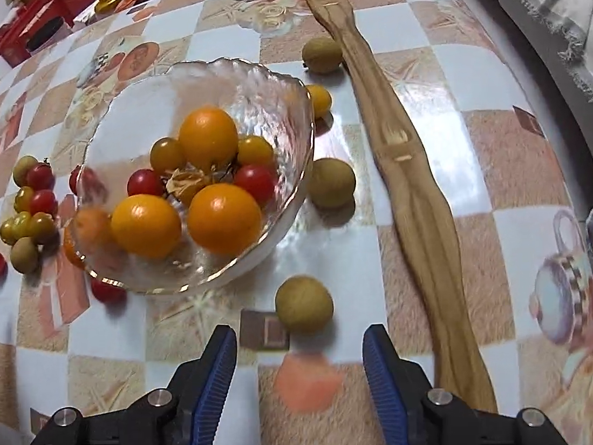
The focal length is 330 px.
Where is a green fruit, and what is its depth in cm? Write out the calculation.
Position in the image: (305, 304)
Endpoints: (282, 284), (324, 326)
Apparent size = sqrt((324 - 282)^2 + (326 - 284)^2) = 59 px
True size ≈ 2.6 cm
Depth = focal length * true size / apparent size = 330 * 2.6 / 59 = 14.5 cm
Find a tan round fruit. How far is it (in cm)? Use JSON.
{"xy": [322, 55], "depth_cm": 19.2}
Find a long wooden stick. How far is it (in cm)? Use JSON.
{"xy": [424, 224], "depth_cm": 15.4}
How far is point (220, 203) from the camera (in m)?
0.144
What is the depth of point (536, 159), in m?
0.156
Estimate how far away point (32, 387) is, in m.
0.163
